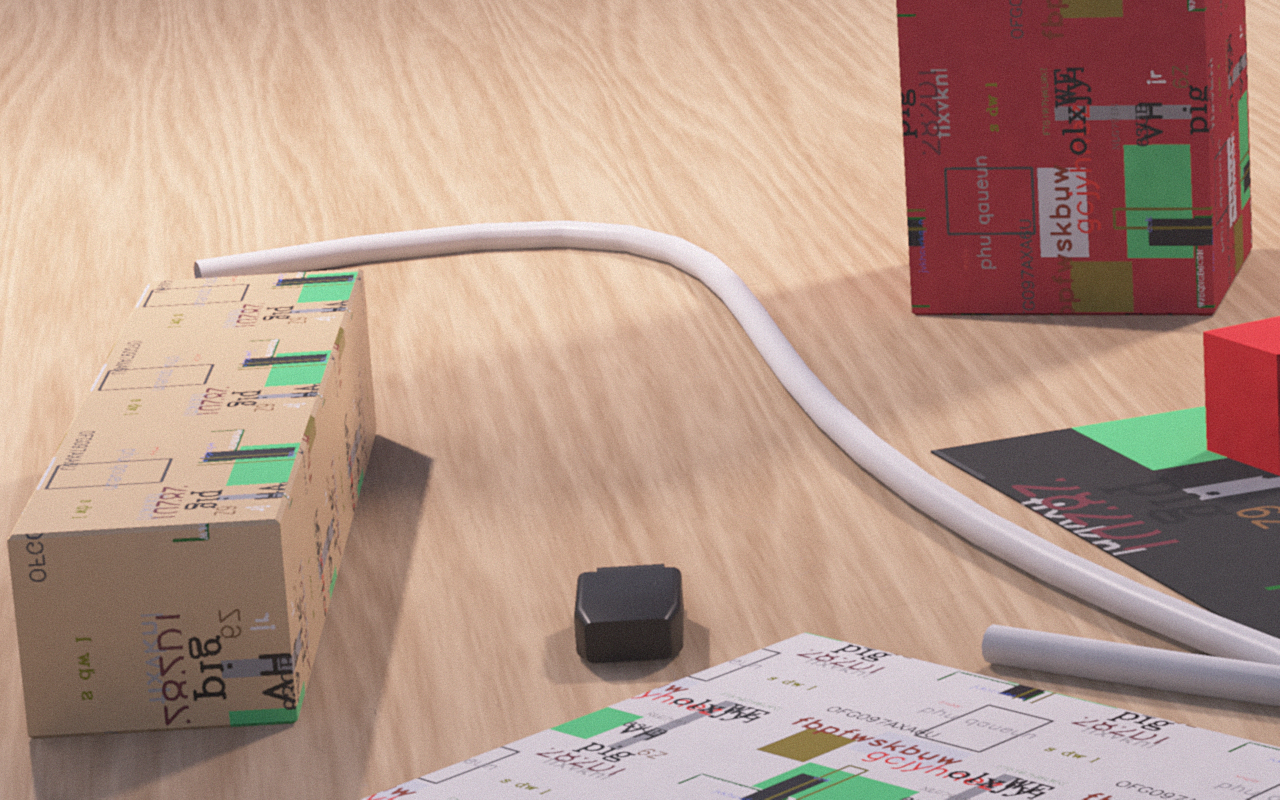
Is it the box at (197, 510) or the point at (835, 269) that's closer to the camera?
the box at (197, 510)

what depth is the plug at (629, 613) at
29.0 in

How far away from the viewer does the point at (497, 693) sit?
28.6 in

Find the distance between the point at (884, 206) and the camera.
42.9 in

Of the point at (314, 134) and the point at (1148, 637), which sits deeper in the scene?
the point at (314, 134)

